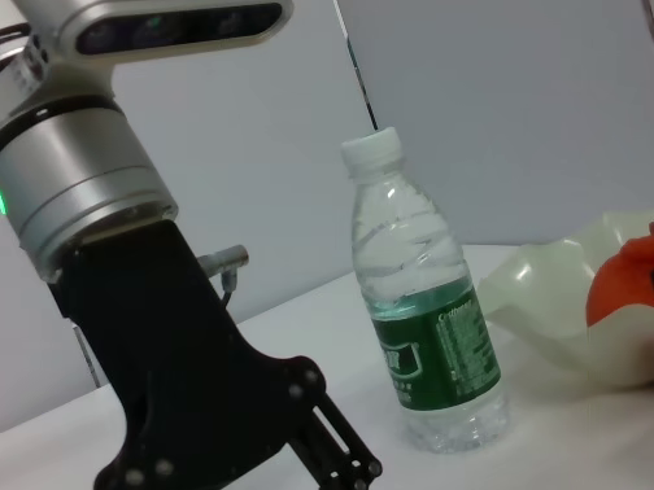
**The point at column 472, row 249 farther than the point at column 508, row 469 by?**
The point at column 472, row 249 is farther by 45.7 cm.

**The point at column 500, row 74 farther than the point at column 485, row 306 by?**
The point at column 500, row 74 is farther by 23.2 cm.

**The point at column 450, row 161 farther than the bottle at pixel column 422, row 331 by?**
The point at column 450, row 161 is farther by 44.8 cm.

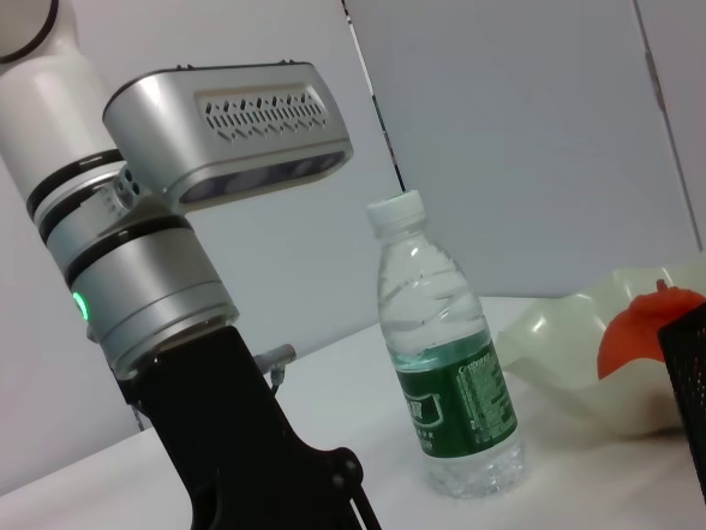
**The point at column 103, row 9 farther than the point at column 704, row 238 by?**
The point at column 103, row 9 is farther by 20.7 cm.

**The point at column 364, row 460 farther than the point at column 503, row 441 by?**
The point at column 364, row 460 is farther by 11.2 cm.

